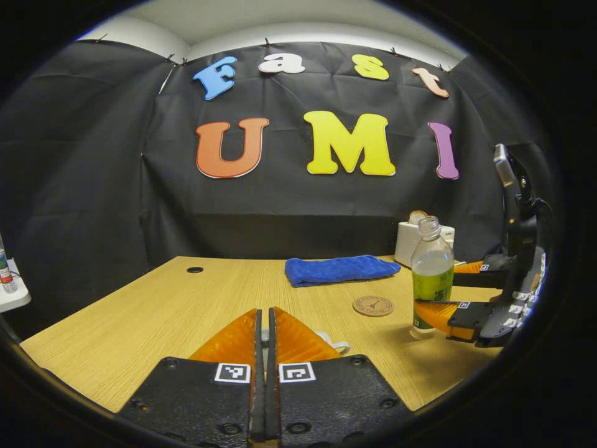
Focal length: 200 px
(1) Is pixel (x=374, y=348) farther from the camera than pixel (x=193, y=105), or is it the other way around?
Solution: pixel (x=193, y=105)
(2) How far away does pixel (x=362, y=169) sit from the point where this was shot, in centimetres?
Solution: approx. 68.9 cm
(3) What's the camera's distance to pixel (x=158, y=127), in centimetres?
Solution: approx. 64.6 cm
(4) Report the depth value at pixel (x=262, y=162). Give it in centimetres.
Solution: approx. 68.7 cm
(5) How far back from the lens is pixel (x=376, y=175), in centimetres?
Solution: approx. 69.1 cm
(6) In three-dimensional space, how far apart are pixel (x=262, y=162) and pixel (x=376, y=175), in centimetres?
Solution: approx. 42.7 cm
